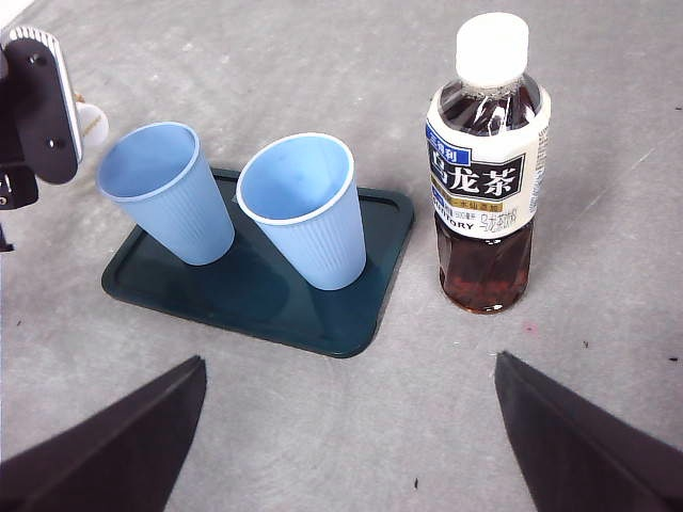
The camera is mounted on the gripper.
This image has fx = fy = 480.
Question: From the camera, how far is the tabletop seen at (266, 427)? Report lengths in cm.
Answer: 34.6 cm

Question: Under 16 cm from the camera, pixel (542, 313)? Reply YES or NO.
Answer: NO

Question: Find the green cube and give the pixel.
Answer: Not in frame

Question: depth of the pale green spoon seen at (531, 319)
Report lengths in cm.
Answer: Pale green spoon not found

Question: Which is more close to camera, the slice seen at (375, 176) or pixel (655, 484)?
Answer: Slice not found

